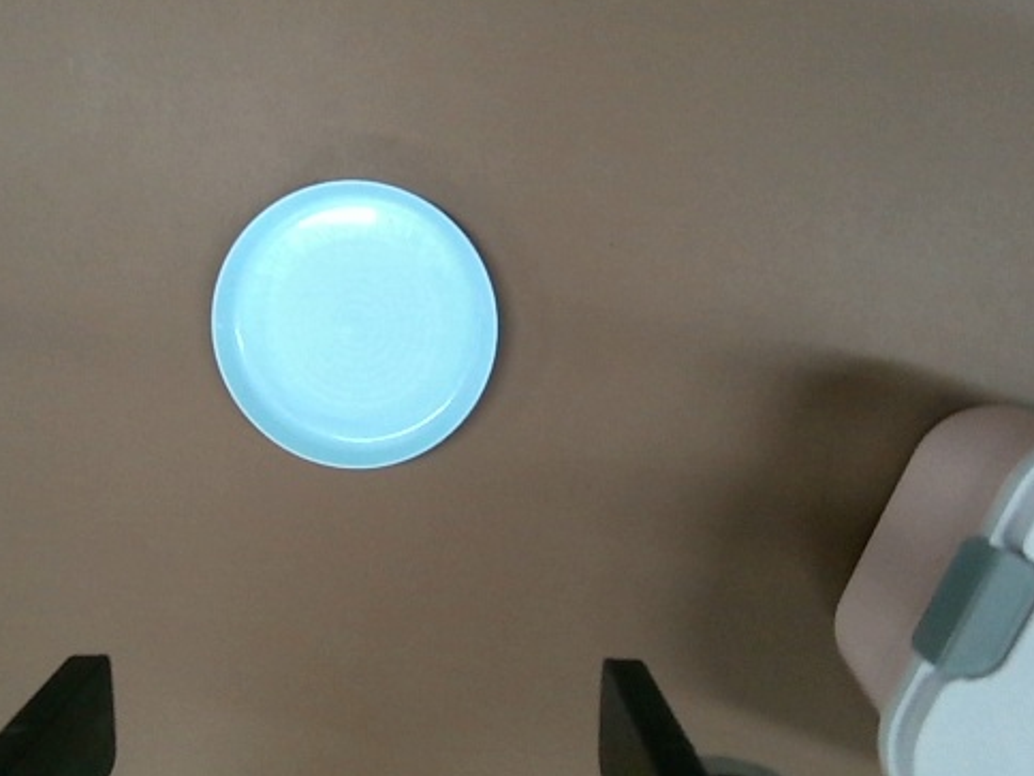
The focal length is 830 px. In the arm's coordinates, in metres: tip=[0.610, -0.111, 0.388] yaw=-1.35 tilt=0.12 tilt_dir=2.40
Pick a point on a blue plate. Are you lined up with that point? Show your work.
Blue plate: pixel (355, 302)
Spot straight below the gripper: (449, 396)
Error right in the image: about -0.060 m
Error up in the image: about 0.062 m
Image right, in the arm's axes = (cos(yaw), sin(yaw)) = (cos(-1.35), sin(-1.35)) = (0.219, -0.976)
Image up, in the arm's axes = (-sin(yaw), cos(yaw)) = (0.976, 0.219)
Move = error right * image right + error up * image up = -0.060 * (0.219, -0.976) + 0.062 * (0.976, 0.219) = (0.047, 0.072) m
New position = tip + move = (0.610, -0.111) + (0.047, 0.072) = (0.657, -0.039) m
Distance to move = sqrt(0.047^2 + 0.072^2) = 0.086 m
Lined up (within 0.02 m)? 0.086 >= 0.02, so no
